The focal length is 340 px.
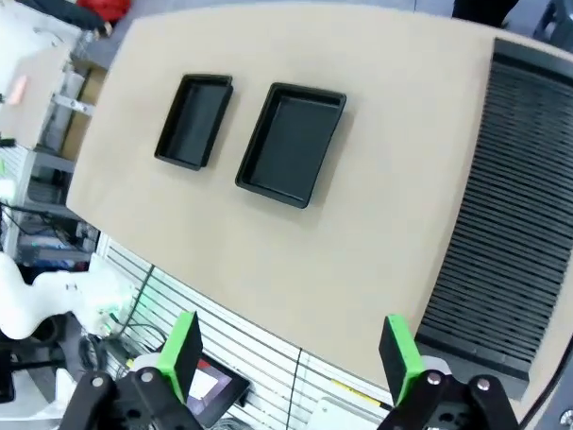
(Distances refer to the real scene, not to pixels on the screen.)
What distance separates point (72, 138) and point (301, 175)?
1.894m

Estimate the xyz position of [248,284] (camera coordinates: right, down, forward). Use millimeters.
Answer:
(-64, 118, 558)

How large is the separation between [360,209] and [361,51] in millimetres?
274

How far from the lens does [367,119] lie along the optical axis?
19.94 inches

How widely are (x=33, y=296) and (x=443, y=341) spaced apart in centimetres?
84.7

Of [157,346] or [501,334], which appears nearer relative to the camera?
[501,334]

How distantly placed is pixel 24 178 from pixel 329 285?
1.742 metres

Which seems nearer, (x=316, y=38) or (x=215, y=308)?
(x=316, y=38)

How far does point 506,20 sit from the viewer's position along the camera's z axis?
1186 mm

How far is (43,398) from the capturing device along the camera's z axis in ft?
7.896

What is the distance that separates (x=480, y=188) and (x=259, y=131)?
35.9 cm

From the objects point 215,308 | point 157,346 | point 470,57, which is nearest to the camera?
point 470,57

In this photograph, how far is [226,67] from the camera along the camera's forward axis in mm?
642

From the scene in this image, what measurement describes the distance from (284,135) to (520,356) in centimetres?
50.0

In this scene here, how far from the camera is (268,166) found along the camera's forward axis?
56.7 cm

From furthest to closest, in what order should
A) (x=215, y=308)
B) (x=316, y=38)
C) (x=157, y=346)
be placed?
1. (x=157, y=346)
2. (x=215, y=308)
3. (x=316, y=38)

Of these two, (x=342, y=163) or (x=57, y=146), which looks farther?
(x=57, y=146)

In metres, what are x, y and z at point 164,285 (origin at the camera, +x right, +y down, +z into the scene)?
(-0.311, 0.179, 0.811)

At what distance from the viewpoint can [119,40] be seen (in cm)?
237.7

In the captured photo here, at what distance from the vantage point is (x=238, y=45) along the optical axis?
63.8cm

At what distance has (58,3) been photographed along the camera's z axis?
1960 mm

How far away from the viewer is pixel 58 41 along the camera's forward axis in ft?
8.132

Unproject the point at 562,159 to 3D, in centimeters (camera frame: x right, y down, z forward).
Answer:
(38.2, -8.1, 35.1)
